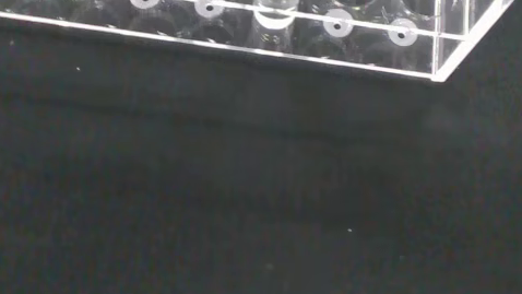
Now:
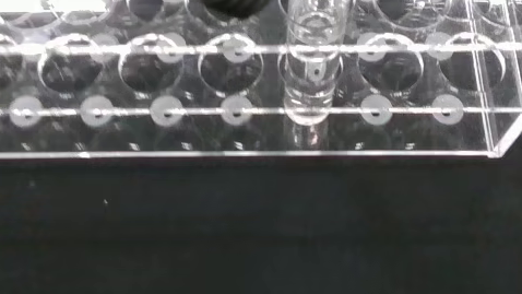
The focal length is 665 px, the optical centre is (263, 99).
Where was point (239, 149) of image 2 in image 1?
[209, 41]
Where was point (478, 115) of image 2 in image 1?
[430, 39]
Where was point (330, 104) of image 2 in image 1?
[295, 10]
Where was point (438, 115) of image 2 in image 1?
[393, 35]
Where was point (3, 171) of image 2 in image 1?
out of view
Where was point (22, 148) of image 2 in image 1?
[6, 11]
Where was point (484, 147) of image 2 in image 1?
[429, 70]
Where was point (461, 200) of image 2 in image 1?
[399, 114]
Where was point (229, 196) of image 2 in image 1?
[192, 81]
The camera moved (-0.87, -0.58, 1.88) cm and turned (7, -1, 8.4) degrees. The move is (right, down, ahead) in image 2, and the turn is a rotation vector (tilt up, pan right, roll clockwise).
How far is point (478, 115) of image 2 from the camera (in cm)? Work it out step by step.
Same point in image 1: (430, 39)
Lens distortion: small
With the camera's turn undone = (430, 39) rotated by (-7, 1, -8.4) degrees = (437, 95)
Parallax in x = 437 - 478 = -41 px
Pixels from centre = 437 - 263 = 174 px
Depth = (focal length * move right - pixels from centre * move ahead) / parallax = (665 * (-0.87) - 174 * 1.88) / (-41) = (-578.55 - 327.12) / (-41) = -905.67 / (-41) = 22.1 cm
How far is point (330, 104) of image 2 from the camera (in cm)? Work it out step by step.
Same point in image 1: (295, 10)
Lens distortion: small
With the camera's turn undone = (295, 10) rotated by (-7, 1, -8.4) degrees = (299, 87)
Parallax in x = 299 - 330 = -31 px
Pixels from centre = 299 - 263 = 36 px
Depth = (focal length * move right - pixels from centre * move ahead) / parallax = (665 * (-0.87) - 36 * 1.88) / (-31) = (-578.55 - 67.68) / (-31) = -646.23 / (-31) = 20.8 cm
